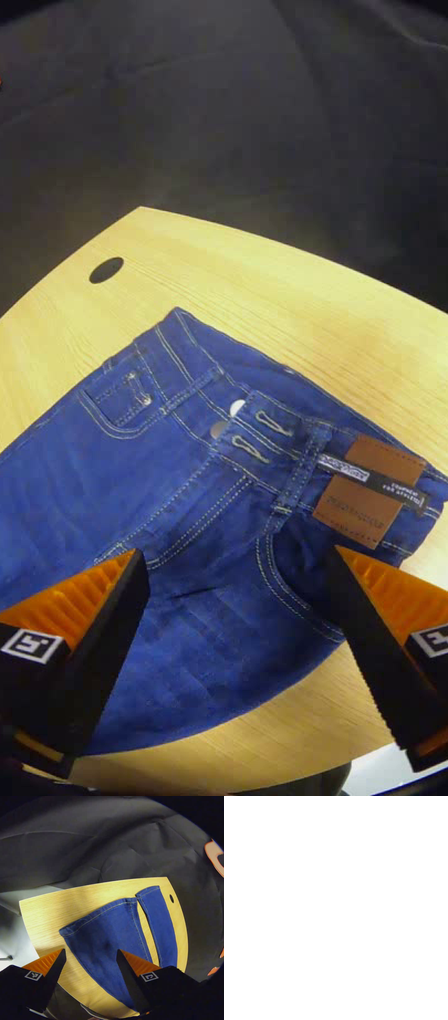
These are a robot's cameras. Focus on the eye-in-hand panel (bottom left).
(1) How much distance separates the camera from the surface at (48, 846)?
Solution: 34 centimetres.
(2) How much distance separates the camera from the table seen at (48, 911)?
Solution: 14 centimetres.
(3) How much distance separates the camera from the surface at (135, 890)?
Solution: 31 centimetres.
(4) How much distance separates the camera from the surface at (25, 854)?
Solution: 29 centimetres.
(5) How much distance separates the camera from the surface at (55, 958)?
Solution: 9 centimetres.
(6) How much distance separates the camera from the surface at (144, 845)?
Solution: 54 centimetres.
